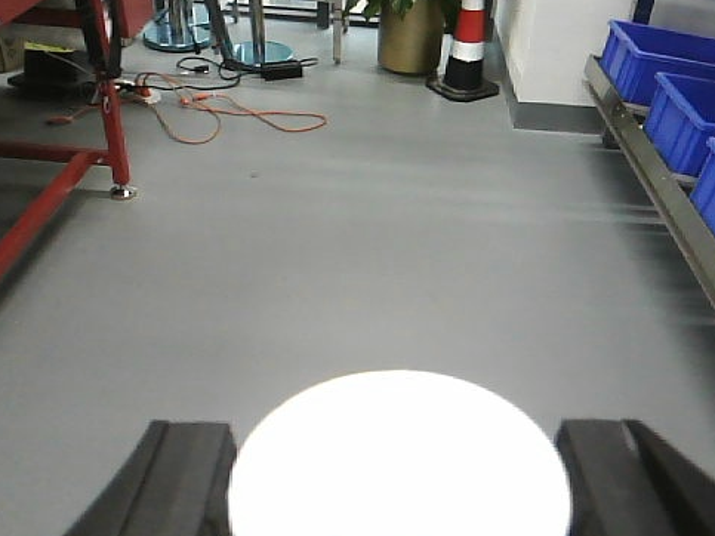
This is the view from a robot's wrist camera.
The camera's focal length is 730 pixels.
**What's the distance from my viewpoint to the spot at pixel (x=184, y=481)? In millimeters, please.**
The camera is 106 millimeters from the spot at pixel (x=184, y=481).

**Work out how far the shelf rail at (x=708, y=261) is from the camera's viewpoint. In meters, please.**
About 1.59 meters from the camera.

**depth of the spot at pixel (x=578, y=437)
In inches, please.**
Depth: 4 inches.

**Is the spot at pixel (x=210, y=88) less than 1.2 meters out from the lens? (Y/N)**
N.

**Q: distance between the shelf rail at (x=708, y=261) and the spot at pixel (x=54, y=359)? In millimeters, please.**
Approximately 1491 millimeters.

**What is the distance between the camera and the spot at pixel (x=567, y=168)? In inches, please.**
102 inches or so.

